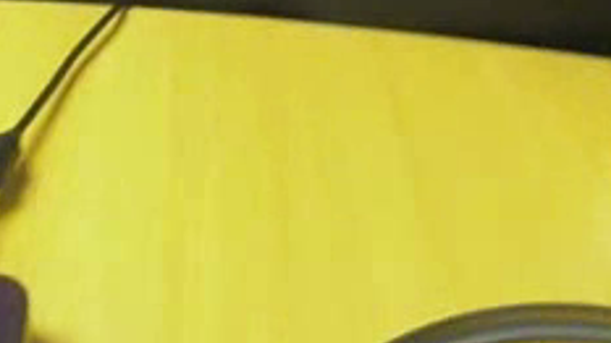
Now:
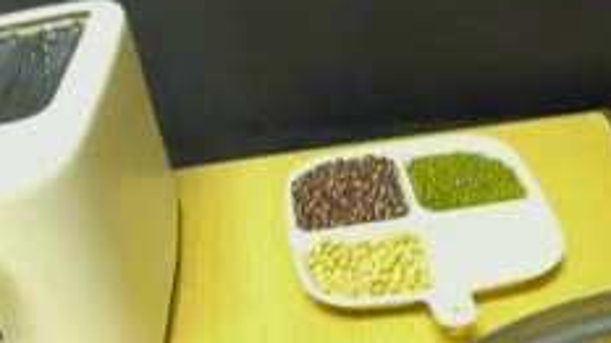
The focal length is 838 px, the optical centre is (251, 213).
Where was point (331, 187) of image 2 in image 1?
out of view
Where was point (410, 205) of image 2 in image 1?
out of view
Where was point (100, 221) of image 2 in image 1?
out of view
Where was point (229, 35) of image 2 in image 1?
out of view
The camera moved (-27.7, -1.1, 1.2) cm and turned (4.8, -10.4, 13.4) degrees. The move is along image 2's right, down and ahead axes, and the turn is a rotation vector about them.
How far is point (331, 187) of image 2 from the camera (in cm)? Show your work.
Same point in image 1: out of view, so can't triangulate
Depth ~ 52.2 cm
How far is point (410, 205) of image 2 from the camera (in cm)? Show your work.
Same point in image 1: out of view, so can't triangulate
Depth ~ 49.5 cm
